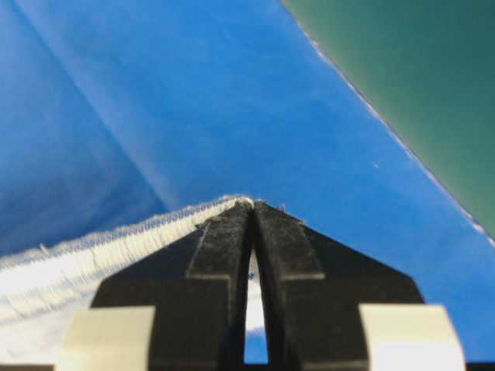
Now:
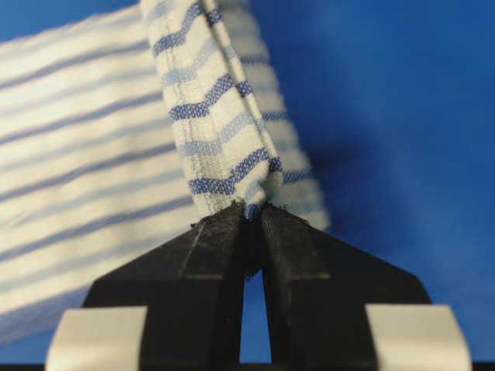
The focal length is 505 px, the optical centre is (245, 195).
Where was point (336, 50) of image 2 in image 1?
[114, 136]
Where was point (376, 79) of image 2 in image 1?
[143, 148]
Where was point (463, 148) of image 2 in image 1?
[207, 177]
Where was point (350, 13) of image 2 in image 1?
[118, 111]
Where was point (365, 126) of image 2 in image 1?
[142, 179]
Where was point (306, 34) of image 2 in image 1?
[92, 131]
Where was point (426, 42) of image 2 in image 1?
[171, 118]
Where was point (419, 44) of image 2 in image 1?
[167, 120]
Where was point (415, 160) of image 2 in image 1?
[178, 192]
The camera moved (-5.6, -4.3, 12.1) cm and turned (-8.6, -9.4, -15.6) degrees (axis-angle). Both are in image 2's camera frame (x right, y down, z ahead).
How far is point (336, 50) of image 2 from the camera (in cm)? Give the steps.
Match in image 1: (114, 136)
Lens distortion: small
With the camera's turn undone = (114, 136) rotated by (8.6, 9.4, 15.6) degrees = (227, 38)
Shift in x = 227 - 336 = -109 px
Pixels from centre = 227 - 245 = -18 px
Depth = (focal length * move right - pixels from centre * move ahead) / shift = (505 * (-5.6) - (-18) * 12.1) / (-109) = (-2828 - (-217.8)) / (-109) = -2610.2 / (-109) = 23.9 cm
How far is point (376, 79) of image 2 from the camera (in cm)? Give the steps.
Match in image 1: (143, 148)
Lens distortion: small
With the camera's turn undone = (143, 148) rotated by (8.6, 9.4, 15.6) degrees = (252, 57)
Shift in x = 252 - 376 = -124 px
Pixels from centre = 252 - 245 = 7 px
Depth = (focal length * move right - pixels from centre * move ahead) / shift = (505 * (-5.6) - 7 * 12.1) / (-124) = (-2828 - 84.7) / (-124) = -2912.7 / (-124) = 23.5 cm
